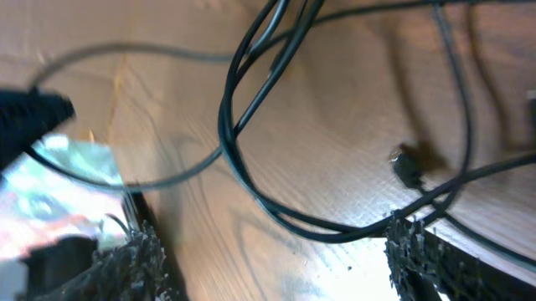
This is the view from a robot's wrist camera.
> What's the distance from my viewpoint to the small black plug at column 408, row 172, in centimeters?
16.9 cm
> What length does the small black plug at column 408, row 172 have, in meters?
0.026 m
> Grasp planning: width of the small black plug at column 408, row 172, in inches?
0.6 in
